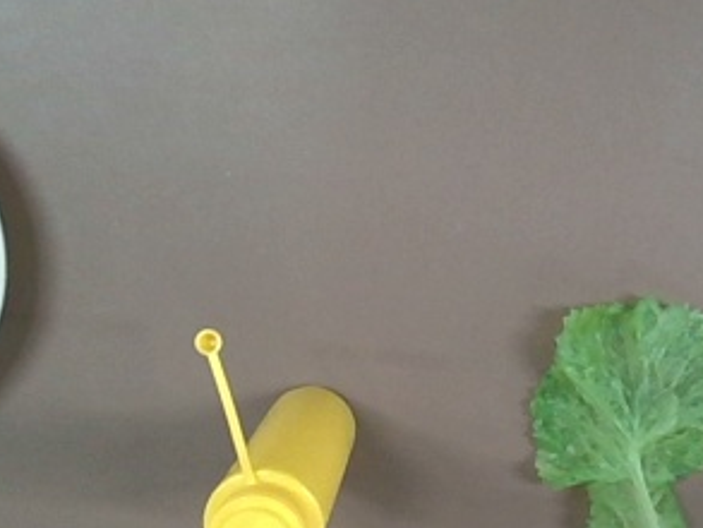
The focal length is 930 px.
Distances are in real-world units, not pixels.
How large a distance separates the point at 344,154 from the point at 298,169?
0.081 feet

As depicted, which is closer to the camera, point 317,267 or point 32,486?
point 317,267

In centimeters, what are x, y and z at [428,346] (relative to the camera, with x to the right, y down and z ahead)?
(4.2, 4.5, 50.0)

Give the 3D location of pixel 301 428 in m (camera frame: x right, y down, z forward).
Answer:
(-0.023, 0.077, 0.440)

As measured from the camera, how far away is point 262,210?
501mm

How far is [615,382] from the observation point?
471mm

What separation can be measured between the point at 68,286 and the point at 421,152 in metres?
0.198

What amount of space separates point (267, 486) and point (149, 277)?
17.7cm

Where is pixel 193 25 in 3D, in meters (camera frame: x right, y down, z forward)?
(-0.077, -0.118, 0.493)

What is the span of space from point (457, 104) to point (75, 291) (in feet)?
0.731

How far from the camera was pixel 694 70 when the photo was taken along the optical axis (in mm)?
467

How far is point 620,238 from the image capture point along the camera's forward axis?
0.482 meters

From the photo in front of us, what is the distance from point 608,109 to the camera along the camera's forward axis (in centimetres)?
47.5

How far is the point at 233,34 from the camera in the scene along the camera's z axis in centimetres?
49.2

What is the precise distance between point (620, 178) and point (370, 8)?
0.154m

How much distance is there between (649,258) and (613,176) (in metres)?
0.048

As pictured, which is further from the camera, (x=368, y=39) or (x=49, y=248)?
(x=49, y=248)

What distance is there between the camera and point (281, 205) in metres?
0.499

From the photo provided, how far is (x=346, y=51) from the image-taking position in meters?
0.486

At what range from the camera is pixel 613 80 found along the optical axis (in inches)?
18.61

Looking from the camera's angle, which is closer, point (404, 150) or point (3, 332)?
point (404, 150)
